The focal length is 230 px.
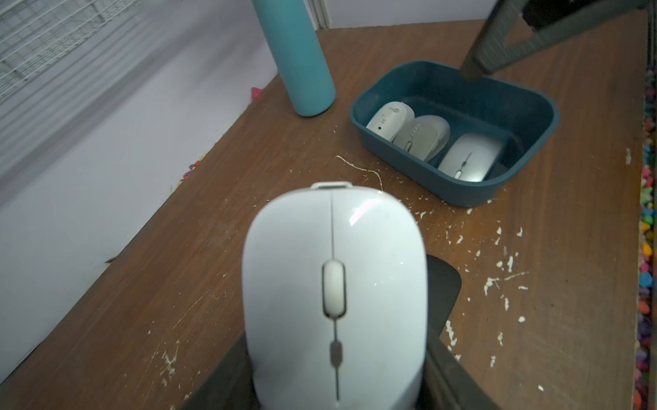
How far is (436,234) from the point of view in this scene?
295 mm

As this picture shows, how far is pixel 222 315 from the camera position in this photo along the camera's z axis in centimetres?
32.4

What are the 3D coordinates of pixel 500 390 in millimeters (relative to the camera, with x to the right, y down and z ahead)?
(153, 160, 208)

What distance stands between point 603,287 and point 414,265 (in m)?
0.292

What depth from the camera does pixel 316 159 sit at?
16.83 inches

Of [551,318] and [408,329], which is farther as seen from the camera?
[551,318]

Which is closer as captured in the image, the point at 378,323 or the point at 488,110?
the point at 378,323

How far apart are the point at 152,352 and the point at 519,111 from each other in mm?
595

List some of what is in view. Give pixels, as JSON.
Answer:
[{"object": "white mouse", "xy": [334, 290]}]

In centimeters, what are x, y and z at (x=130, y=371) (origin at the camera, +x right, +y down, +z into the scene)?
(-28.1, 22.4, 32.2)

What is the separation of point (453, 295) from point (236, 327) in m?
0.273

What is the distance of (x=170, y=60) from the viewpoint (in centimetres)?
47.4

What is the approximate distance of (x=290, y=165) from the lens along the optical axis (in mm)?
439

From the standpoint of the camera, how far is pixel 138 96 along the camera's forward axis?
1.470ft

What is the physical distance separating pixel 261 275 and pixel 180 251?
16.78 inches

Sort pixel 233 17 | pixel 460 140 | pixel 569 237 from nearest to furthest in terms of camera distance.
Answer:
pixel 569 237 → pixel 460 140 → pixel 233 17

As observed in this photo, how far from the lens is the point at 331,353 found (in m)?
0.067

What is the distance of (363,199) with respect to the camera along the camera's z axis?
0.232 ft
